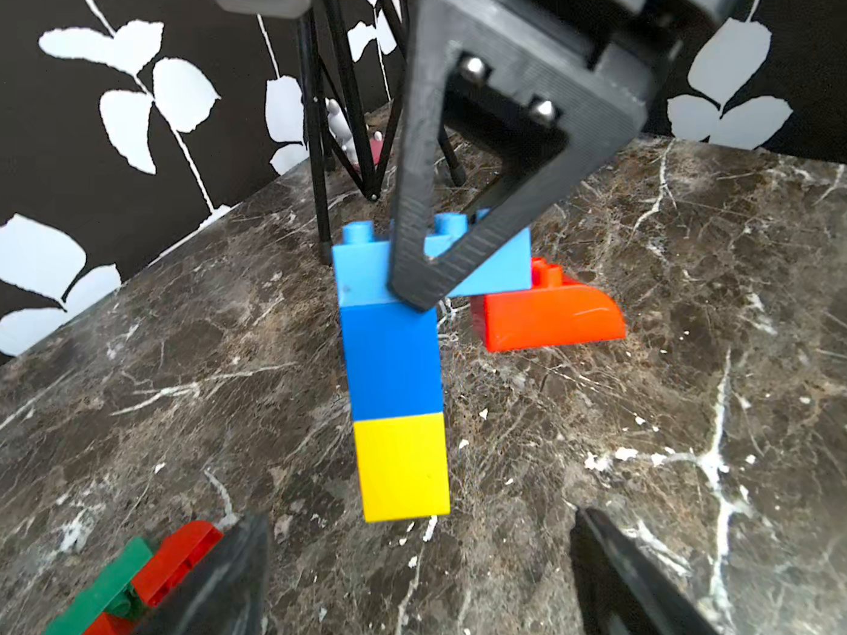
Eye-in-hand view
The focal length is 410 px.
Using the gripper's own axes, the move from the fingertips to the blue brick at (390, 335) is 8 millimetres left, 17 millimetres up and 52 millimetres forward.
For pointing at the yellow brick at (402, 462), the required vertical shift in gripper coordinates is down.
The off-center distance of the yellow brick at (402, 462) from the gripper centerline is 4 millimetres left.
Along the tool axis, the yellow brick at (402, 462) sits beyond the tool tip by 42 millimetres.
